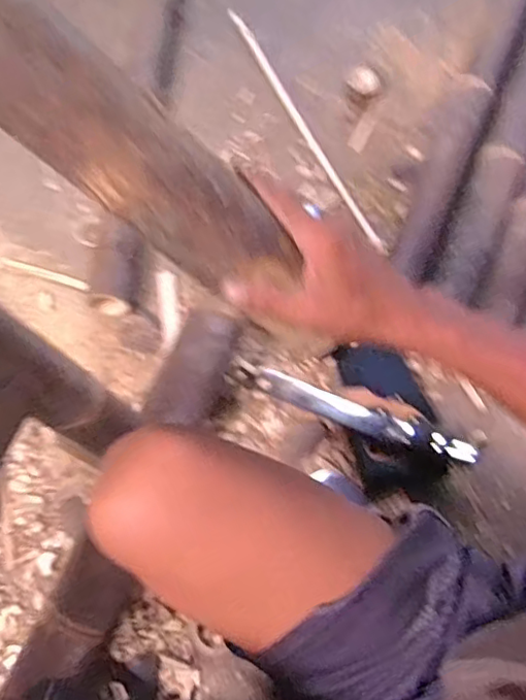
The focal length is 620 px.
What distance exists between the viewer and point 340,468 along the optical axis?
2.717 ft

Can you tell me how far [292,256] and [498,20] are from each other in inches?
35.47

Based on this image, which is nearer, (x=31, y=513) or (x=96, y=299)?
(x=31, y=513)

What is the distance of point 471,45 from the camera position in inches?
43.16

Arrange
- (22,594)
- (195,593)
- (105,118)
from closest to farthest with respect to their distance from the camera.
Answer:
(105,118) < (195,593) < (22,594)

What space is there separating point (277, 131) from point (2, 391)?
736 mm

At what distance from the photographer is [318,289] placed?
0.440 m

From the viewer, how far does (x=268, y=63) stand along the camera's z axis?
3.761ft

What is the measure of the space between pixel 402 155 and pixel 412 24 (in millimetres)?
304

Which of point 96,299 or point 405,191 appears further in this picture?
point 405,191

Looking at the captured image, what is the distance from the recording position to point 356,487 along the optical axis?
2.687 ft

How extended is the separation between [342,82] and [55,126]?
2.776 feet

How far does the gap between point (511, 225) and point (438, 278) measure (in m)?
0.146

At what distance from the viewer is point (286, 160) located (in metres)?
1.059

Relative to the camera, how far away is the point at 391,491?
80.6 centimetres

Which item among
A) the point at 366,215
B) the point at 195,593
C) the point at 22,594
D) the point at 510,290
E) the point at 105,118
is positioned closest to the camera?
the point at 105,118

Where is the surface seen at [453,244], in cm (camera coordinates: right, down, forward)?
(27.3, -15.0, 89.8)

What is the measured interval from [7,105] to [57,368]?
0.244 m

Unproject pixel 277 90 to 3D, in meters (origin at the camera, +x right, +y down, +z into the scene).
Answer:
(0.027, -0.459, 1.119)

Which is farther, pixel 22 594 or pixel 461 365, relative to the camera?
pixel 22 594

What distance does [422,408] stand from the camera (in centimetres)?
85.0

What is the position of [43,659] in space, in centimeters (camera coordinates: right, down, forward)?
(-23.4, 33.0, 64.4)

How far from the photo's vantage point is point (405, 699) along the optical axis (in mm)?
438
